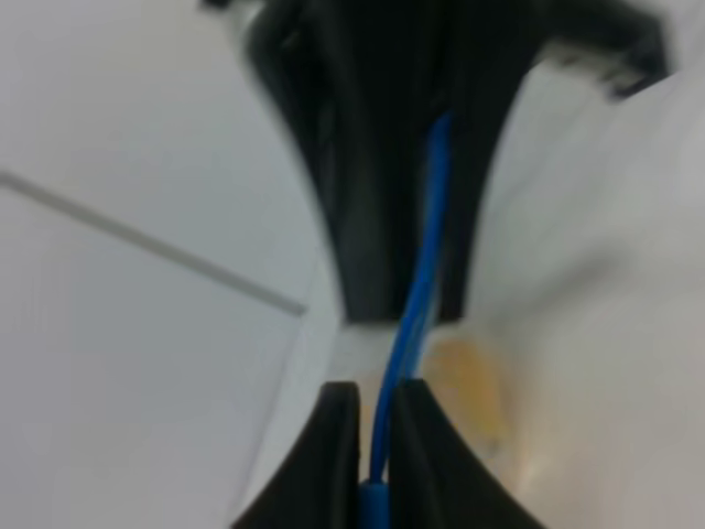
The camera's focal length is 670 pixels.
Query: Which one is closer to the lens, the point at x=613, y=187 or the point at x=93, y=282, in this image?
Result: The point at x=613, y=187.
Query: Which one is closer to the lens, the point at x=129, y=272 or the point at x=653, y=424, in this image?
Result: The point at x=653, y=424.
Query: Which one is closer to the lens, the point at x=238, y=354 or the point at x=566, y=429, in this image?
Result: The point at x=566, y=429.
